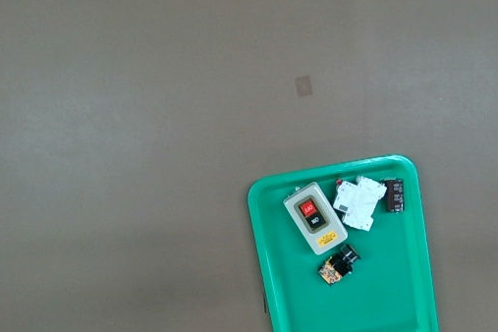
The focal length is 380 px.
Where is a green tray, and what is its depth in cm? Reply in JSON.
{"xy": [328, 328], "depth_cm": 64.0}
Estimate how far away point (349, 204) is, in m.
0.579
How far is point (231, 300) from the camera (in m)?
0.632
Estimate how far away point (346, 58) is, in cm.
58.1
